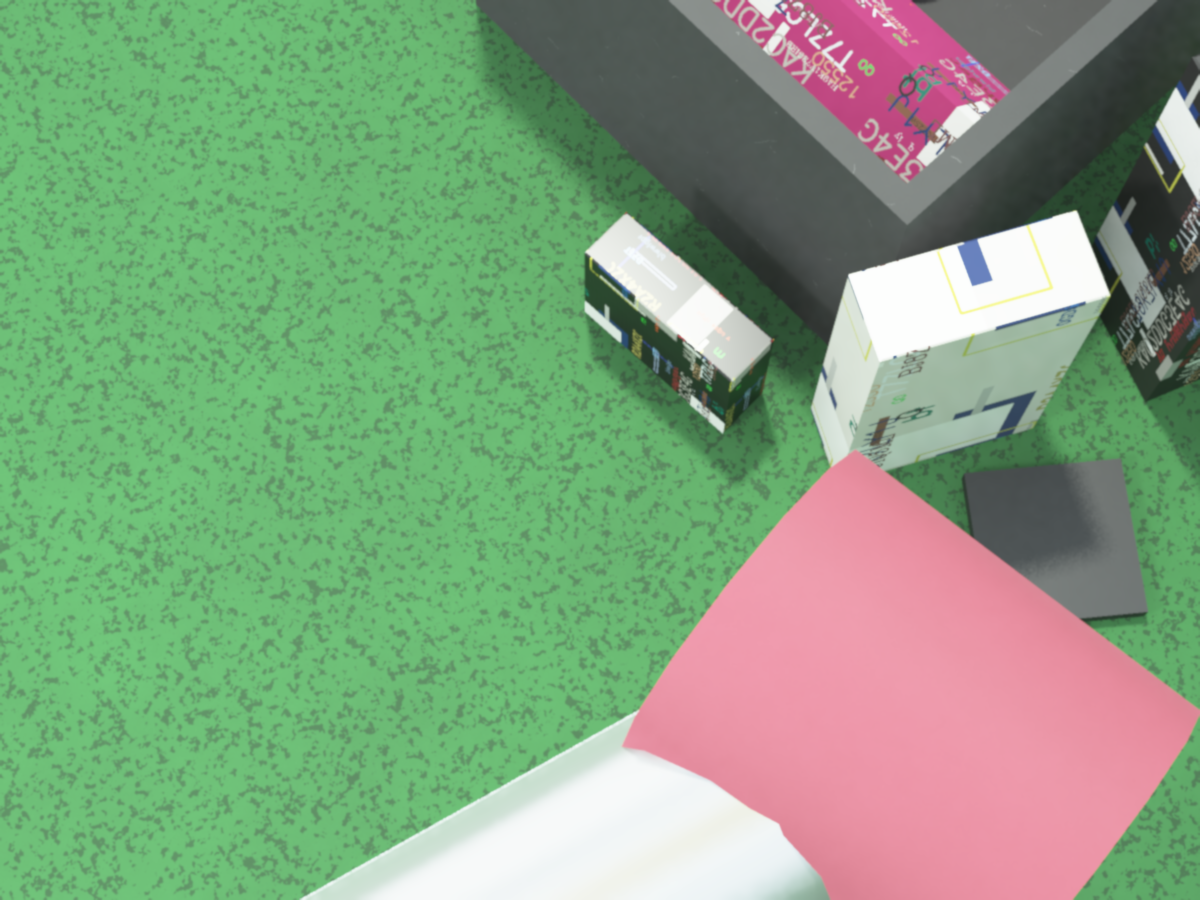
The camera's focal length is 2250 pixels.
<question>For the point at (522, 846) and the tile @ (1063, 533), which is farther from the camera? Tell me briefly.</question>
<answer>Farther: the tile @ (1063, 533)</answer>
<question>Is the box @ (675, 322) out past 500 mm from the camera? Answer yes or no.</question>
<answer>Yes</answer>
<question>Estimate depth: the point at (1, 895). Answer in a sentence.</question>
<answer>It's 955 mm away.</answer>
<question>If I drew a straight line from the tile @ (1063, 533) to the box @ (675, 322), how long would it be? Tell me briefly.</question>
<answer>Close to 199 mm.</answer>
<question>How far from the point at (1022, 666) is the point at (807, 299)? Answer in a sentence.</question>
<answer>They're about 602 mm apart.</answer>
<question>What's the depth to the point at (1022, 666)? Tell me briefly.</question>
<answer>419 mm from the camera.</answer>
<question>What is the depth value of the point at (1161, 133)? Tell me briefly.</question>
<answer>About 894 mm from the camera.</answer>
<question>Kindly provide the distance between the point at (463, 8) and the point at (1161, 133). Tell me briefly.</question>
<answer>Best guess: 358 mm.</answer>
